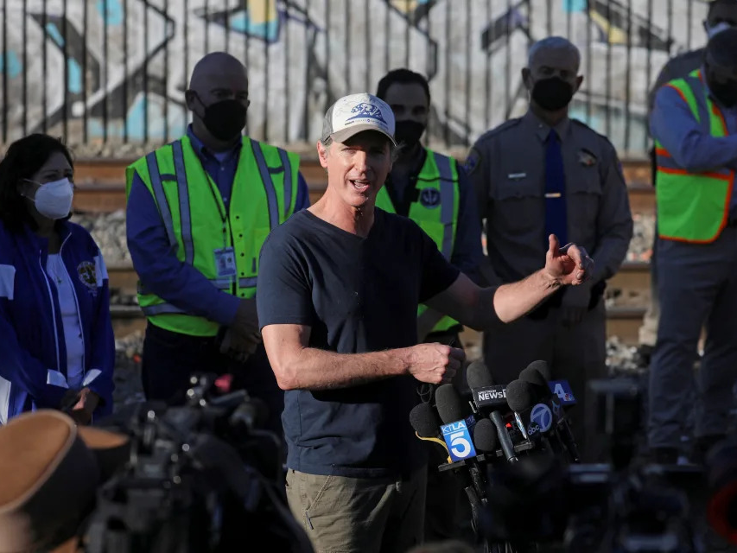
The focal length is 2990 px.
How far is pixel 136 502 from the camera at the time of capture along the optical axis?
595 centimetres

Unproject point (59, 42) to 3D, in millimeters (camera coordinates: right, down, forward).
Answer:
(-2676, -2022, 25878)

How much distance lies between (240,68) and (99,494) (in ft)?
24.9

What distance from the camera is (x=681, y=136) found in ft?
52.4

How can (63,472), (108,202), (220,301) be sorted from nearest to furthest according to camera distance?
1. (63,472)
2. (220,301)
3. (108,202)

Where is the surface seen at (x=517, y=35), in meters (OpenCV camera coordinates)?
(1.28, -2.08, 25.81)

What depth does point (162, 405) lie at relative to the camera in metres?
6.59

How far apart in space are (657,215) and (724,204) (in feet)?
2.32

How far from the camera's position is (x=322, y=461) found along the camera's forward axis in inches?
352

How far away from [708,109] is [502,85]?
9819 mm

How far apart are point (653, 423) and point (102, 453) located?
9.80 m

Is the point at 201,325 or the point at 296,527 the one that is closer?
the point at 296,527

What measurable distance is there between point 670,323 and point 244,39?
10079 mm

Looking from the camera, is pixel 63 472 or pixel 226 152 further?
pixel 226 152

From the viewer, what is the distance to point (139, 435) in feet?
21.0

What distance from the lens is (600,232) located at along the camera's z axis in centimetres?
1506

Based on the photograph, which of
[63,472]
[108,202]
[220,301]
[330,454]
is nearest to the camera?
[63,472]

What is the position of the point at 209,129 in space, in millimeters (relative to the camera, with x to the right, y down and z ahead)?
(-709, -657, 13344)

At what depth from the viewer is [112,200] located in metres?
23.6

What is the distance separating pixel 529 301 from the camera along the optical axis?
9.40 metres

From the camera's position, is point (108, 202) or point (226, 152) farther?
point (108, 202)

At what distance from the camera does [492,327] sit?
9.89 meters

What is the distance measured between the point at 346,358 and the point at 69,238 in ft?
12.3
